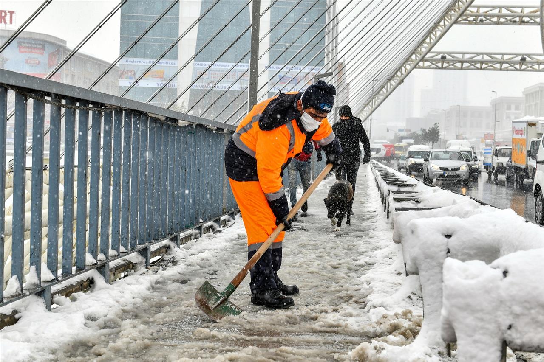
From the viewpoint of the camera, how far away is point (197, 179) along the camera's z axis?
6.36 meters

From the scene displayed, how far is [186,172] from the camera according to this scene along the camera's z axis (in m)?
5.95

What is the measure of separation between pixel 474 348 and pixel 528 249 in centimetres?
64

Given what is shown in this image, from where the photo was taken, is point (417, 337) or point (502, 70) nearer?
point (417, 337)

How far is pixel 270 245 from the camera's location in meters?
3.93

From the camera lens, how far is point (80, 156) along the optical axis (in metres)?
3.79

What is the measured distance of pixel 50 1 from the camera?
4828mm

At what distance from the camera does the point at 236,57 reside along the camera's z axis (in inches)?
2569

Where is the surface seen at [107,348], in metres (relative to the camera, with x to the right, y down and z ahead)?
(-0.90, 0.91, 2.96)

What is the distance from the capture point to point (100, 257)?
4.10 meters

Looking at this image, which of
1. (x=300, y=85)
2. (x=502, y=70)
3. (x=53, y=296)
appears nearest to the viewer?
(x=53, y=296)

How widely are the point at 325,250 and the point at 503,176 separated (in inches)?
1114

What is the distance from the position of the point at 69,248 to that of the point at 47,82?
1108 millimetres

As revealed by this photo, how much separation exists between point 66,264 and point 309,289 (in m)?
1.86

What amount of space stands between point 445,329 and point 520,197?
1579 centimetres

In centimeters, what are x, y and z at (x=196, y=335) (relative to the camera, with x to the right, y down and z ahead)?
(-45, 93, 326)

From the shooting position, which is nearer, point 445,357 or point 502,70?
point 445,357

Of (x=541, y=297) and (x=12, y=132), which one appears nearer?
(x=541, y=297)

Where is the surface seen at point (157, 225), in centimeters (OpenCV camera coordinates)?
(-109, 43, 515)

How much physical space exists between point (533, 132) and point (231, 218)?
18.2 m

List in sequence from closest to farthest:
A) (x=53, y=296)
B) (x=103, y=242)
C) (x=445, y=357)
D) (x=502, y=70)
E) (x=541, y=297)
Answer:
(x=541, y=297) < (x=445, y=357) < (x=53, y=296) < (x=103, y=242) < (x=502, y=70)

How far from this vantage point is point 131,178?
4598 mm

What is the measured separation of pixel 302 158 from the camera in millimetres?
5984
